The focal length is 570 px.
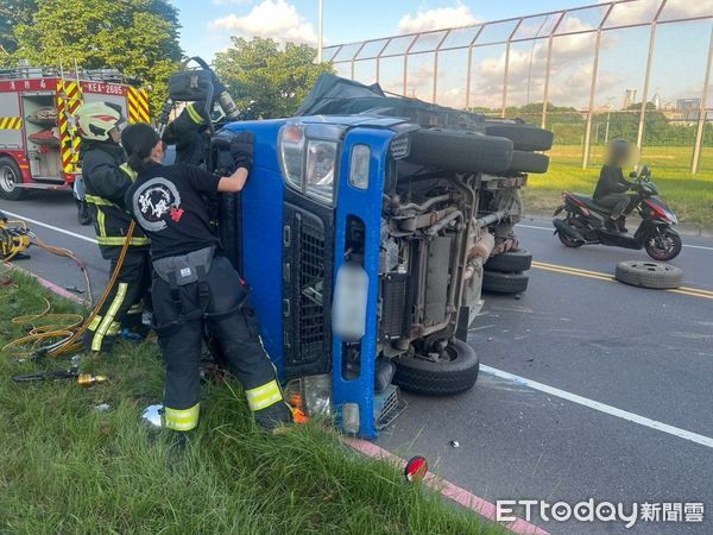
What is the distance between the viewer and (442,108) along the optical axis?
452 centimetres

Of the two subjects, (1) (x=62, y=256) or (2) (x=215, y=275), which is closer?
(2) (x=215, y=275)

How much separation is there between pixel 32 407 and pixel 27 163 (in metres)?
10.6

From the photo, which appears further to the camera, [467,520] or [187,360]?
[187,360]

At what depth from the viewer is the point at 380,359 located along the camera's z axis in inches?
128

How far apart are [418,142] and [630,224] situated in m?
9.95

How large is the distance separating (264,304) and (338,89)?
2053 mm

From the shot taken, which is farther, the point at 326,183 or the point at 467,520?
the point at 326,183

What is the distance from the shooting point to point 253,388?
114 inches

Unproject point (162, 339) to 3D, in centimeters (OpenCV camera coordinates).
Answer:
(-100, 37, 293)

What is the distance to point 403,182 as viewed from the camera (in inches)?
137

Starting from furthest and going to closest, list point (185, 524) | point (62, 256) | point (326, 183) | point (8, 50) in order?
point (8, 50)
point (62, 256)
point (326, 183)
point (185, 524)

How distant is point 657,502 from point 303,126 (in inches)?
98.3

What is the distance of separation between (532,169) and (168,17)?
83.3ft

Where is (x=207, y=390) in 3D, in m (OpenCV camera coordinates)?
(-0.85, 0.70, 3.23)

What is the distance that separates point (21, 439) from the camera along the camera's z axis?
275 cm

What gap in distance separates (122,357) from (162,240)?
4.22 feet

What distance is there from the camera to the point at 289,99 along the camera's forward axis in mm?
19797

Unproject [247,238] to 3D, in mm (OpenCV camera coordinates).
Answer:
(-621, -166, 3248)

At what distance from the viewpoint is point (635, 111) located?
17031mm

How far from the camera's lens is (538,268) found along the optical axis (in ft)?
24.2

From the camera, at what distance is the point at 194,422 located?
9.32 ft

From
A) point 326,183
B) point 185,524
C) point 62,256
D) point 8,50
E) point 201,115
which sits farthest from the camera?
point 8,50
